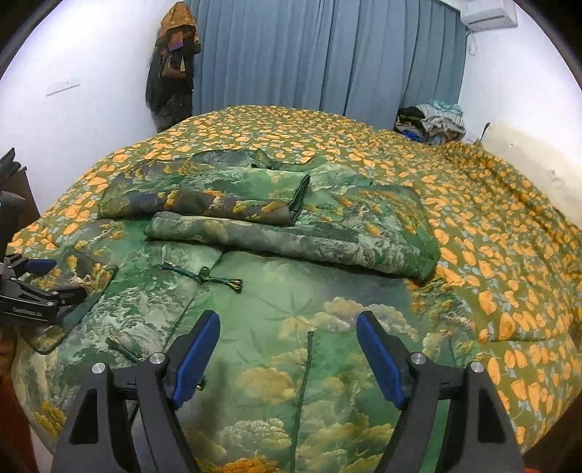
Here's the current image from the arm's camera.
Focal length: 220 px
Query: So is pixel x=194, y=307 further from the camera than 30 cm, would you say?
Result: No
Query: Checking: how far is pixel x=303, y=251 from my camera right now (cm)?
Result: ~22.7 cm
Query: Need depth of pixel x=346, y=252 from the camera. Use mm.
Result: ~224 mm
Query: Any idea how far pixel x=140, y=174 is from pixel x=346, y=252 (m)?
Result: ~0.355 m
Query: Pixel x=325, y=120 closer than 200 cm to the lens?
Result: Yes
